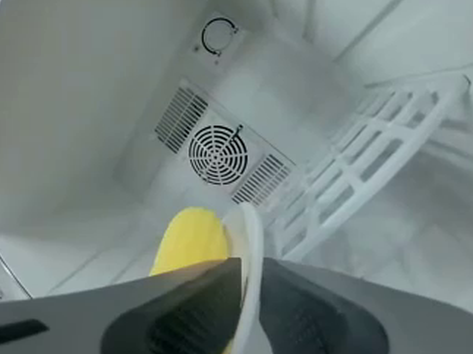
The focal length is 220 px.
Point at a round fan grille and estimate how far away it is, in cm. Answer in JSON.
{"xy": [217, 148], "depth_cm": 28.0}
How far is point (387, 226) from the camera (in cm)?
25.2
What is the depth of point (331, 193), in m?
0.125
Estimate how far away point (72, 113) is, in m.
0.193
